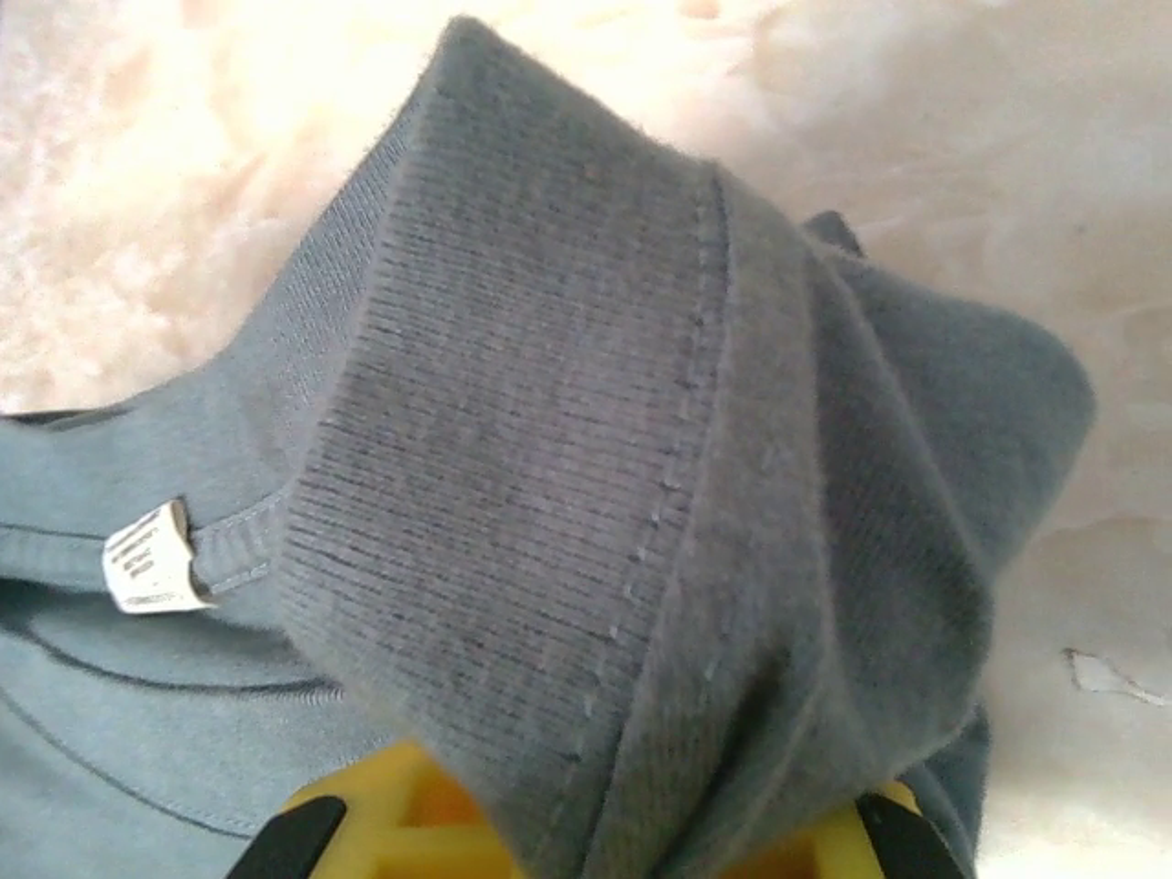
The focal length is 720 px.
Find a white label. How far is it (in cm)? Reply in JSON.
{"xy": [149, 557], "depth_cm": 11.0}
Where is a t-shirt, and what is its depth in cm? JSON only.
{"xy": [583, 480], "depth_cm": 5.5}
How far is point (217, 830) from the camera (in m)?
0.123
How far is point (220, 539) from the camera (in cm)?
10.4
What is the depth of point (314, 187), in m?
0.284
